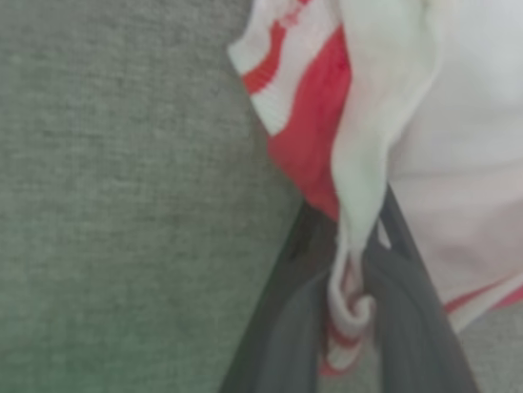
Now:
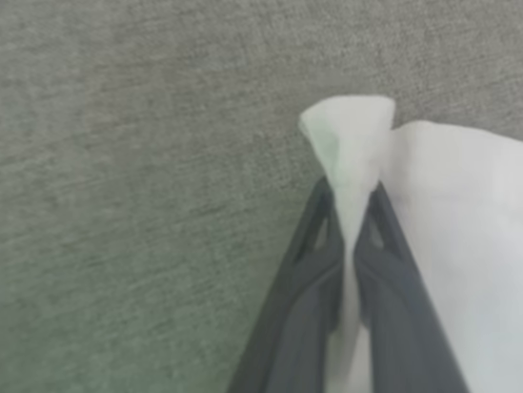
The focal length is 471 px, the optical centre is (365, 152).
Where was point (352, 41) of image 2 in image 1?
out of view
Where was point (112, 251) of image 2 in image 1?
out of view
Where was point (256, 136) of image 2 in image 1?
out of view
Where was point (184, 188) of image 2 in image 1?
out of view
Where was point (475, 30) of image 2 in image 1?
out of view
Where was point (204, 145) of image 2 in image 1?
out of view
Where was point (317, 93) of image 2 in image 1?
out of view
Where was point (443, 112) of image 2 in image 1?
out of view
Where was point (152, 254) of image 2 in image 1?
out of view
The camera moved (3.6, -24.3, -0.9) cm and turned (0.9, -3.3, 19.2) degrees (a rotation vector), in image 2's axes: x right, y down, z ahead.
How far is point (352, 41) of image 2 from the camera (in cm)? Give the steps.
In image 1: out of view, so can't triangulate
Depth ~ 13.0 cm
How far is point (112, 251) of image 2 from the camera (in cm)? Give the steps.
In image 1: out of view, so can't triangulate
Depth ~ 10.8 cm
